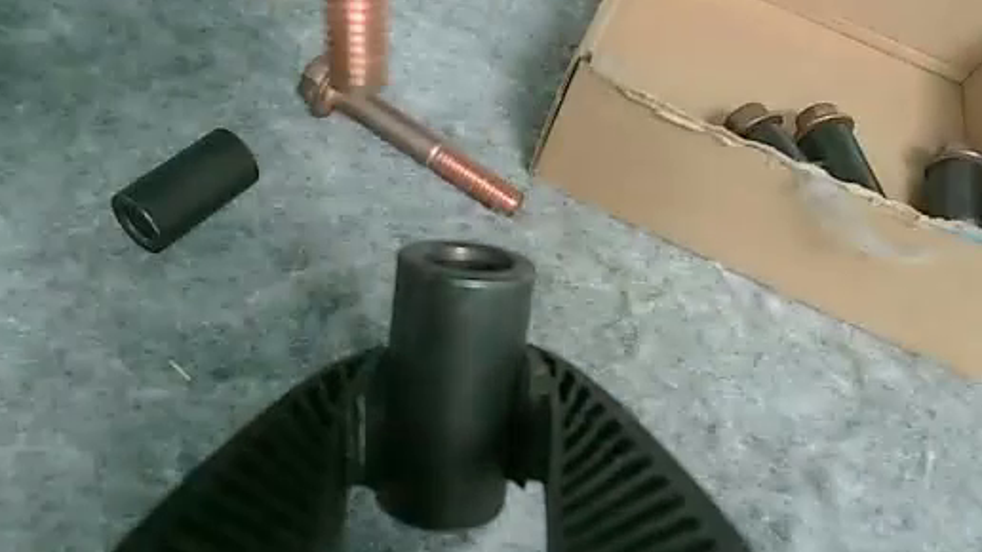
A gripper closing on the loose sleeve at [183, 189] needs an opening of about 18 millimeters.
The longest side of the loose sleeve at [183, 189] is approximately 37 millimeters.
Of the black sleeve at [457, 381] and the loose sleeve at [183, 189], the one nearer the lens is the black sleeve.
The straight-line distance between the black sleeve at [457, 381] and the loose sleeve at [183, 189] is 131 millimeters.
